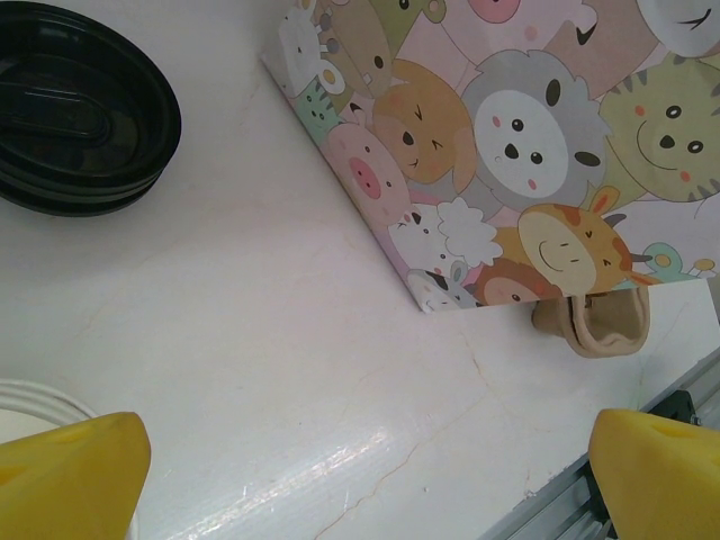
If a plan requires the pulp cup carrier @ x=596, y=321 to be left of the gripper in the camera view, is that requirement met? No.
Which half, top or bottom, does the pulp cup carrier @ x=596, y=321 occupy after the frame is given a three-quarter turn clockwise? Top.
